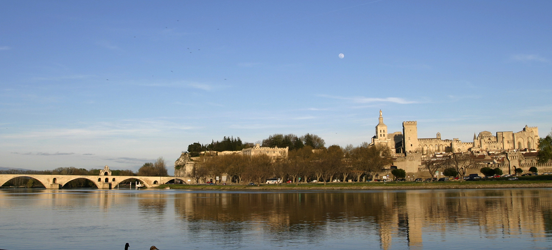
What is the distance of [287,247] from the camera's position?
1279 cm

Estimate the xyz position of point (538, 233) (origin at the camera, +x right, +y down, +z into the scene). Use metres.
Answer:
(7.95, 3.30, 14.72)

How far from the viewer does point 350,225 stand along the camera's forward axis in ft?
59.1

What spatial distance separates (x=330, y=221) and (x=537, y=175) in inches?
2298

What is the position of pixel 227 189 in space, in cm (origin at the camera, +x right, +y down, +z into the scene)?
(-769, 1029, 7651)

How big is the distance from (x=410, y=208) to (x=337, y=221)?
26.9 feet

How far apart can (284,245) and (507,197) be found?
27528mm

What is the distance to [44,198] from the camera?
49507 mm

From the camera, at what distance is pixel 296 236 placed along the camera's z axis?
592 inches

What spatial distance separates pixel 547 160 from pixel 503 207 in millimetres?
63760

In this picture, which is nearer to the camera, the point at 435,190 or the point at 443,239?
the point at 443,239

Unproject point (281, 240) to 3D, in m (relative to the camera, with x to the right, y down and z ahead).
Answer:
(0.17, 3.41, 14.30)

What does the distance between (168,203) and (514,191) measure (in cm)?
3060

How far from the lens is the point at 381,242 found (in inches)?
534

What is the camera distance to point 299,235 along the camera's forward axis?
50.2 feet

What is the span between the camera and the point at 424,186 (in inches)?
2376

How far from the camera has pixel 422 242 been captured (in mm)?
13409

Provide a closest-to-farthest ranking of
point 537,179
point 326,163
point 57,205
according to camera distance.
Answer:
point 57,205 → point 537,179 → point 326,163

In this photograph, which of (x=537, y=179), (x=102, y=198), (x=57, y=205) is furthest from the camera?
(x=537, y=179)

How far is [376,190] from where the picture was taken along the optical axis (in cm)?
5816

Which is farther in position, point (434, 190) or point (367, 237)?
point (434, 190)

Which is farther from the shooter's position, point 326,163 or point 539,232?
point 326,163

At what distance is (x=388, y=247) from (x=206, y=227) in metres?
8.00
